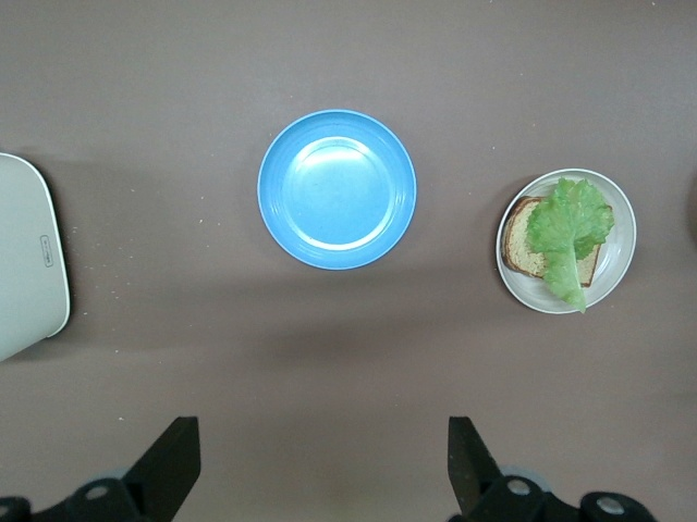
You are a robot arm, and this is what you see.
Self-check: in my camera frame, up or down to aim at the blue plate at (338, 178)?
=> up
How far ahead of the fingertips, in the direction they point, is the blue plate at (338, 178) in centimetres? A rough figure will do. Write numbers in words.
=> thirty-nine centimetres
